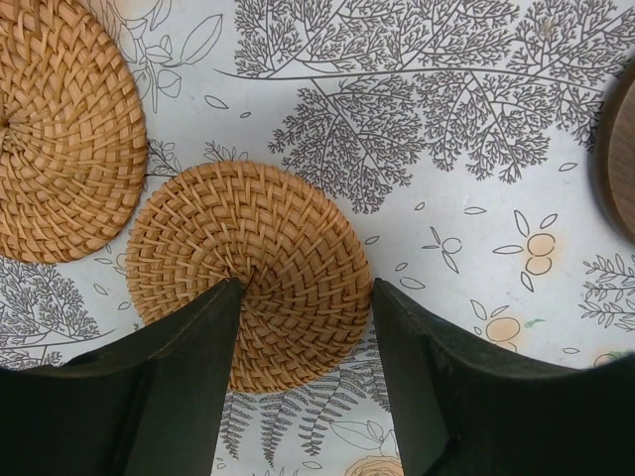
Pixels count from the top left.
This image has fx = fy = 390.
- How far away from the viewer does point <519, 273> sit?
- 14 cm
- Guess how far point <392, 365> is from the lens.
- 12 cm
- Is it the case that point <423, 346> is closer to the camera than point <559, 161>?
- yes
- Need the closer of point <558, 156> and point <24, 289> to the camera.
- point <558, 156>
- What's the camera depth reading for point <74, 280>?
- 17 cm
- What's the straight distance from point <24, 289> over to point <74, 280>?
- 3 cm
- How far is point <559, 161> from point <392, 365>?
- 9 cm
